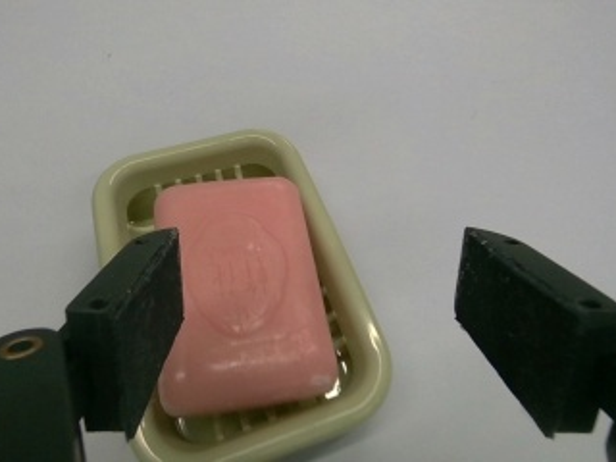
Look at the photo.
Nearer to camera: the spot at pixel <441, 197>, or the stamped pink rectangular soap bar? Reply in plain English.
I'd say the stamped pink rectangular soap bar.
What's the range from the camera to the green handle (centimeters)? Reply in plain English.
I don't see the green handle anywhere in the frame.
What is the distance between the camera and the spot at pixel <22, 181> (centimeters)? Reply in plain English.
It's 19.1 cm away.
